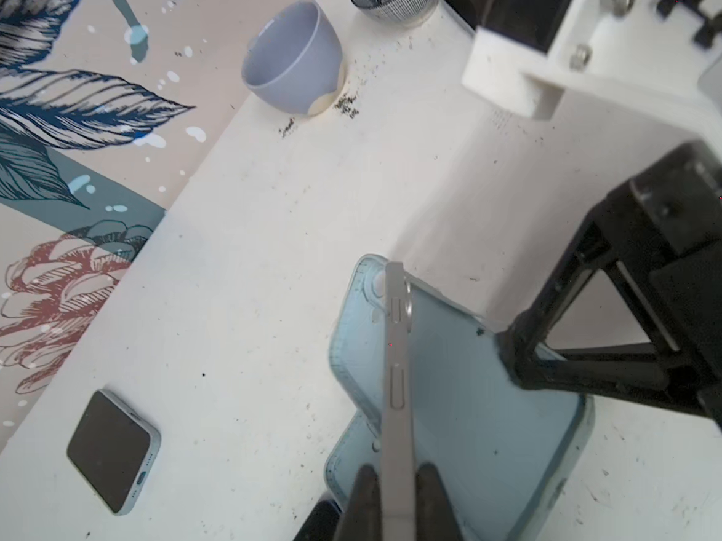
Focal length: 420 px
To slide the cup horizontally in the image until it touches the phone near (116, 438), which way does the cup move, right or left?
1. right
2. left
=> 2.
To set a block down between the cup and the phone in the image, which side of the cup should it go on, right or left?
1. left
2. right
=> 1.
